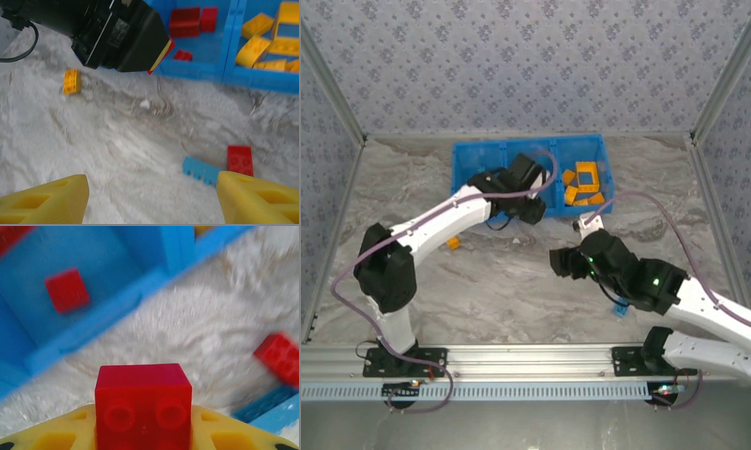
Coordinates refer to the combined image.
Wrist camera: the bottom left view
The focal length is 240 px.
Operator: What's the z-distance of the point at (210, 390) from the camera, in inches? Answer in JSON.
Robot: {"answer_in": 9.5}
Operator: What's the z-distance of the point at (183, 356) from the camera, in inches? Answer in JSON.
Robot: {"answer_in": 9.5}
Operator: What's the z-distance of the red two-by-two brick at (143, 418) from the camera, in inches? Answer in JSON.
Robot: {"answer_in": 3.1}
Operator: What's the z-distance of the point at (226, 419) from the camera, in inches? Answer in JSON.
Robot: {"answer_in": 3.1}
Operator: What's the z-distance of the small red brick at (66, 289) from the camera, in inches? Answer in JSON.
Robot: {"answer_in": 8.2}
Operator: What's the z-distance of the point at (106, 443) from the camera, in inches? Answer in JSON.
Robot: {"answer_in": 3.1}
